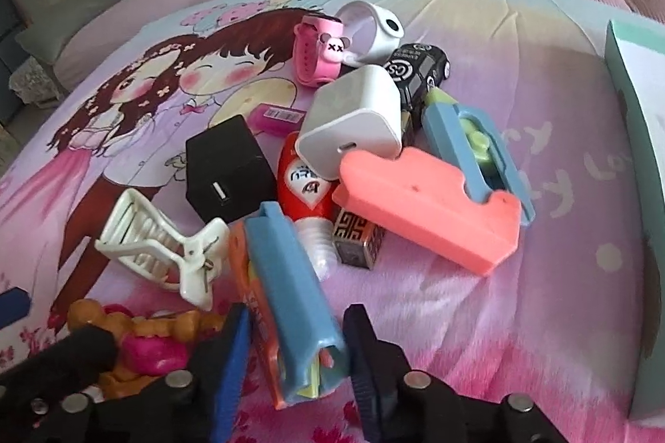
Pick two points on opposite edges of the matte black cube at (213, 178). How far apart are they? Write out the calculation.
Real size ≈ 4.1 cm
Endpoints: (186, 193), (263, 154)
Size in the image = √((263 - 186)² + (193 - 154)²) = 86 px
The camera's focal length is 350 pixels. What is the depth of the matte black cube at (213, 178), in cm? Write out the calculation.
Distance from the camera = focal length · real size / size in the image = 350 · 4.1 / 86 = 16.7 cm
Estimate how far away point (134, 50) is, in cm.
41.4
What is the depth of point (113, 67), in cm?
41.1
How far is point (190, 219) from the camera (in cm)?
18.9
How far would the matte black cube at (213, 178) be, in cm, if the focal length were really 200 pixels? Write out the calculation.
Distance from the camera = focal length · real size / size in the image = 200 · 4.1 / 86 = 9.5 cm
